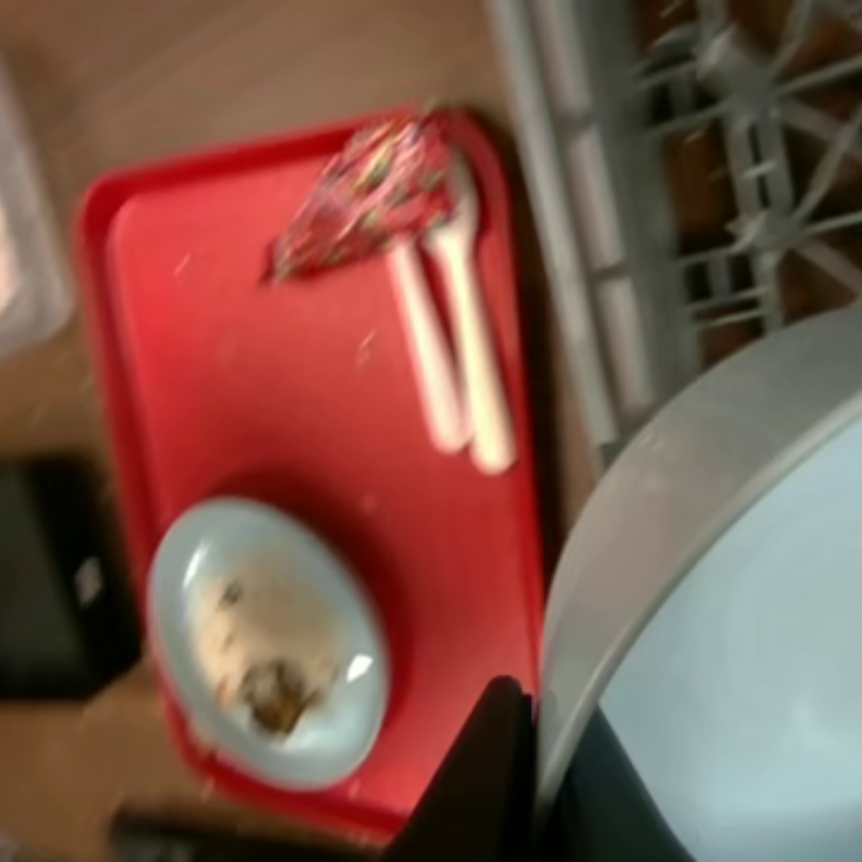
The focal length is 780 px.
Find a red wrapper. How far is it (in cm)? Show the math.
Position in the image: (381, 199)
Edge pixels: (334, 159), (378, 252)
Apparent span = sqrt((378 - 334)**2 + (252 - 159)**2) = 103 px
Physical span ~ 5.1 cm
Distance = focal length * physical span / apparent span = 780 * 5.1 / 103 = 38.6 cm
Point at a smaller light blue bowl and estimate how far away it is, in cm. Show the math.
Position in the image: (226, 530)
Edge pixels: (207, 500), (331, 783)
Apparent span = sqrt((331 - 207)**2 + (783 - 500)**2) = 309 px
Physical span ~ 18.8 cm
Distance = focal length * physical span / apparent span = 780 * 18.8 / 309 = 47.5 cm
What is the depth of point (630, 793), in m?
0.07
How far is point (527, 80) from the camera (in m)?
0.24
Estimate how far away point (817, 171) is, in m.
0.29
